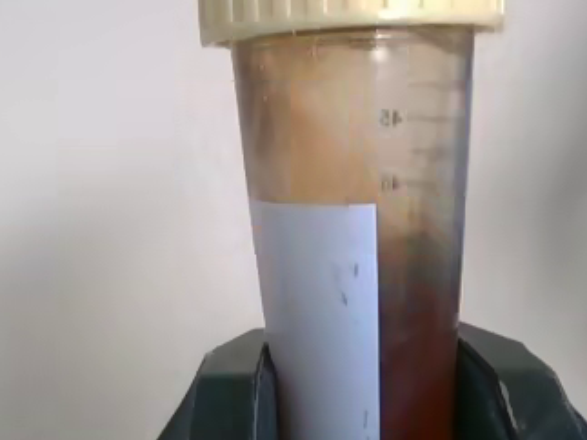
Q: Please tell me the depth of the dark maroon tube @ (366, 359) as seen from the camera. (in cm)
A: About 7.5 cm from the camera.
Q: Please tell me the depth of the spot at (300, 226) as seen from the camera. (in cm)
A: About 7.5 cm from the camera.
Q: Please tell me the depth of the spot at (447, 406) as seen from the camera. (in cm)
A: About 8.0 cm from the camera.
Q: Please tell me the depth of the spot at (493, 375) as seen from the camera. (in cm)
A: About 7.4 cm from the camera.
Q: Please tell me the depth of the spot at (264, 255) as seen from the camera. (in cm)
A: About 8.0 cm from the camera.
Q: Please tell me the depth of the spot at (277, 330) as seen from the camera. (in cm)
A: About 8.0 cm from the camera.
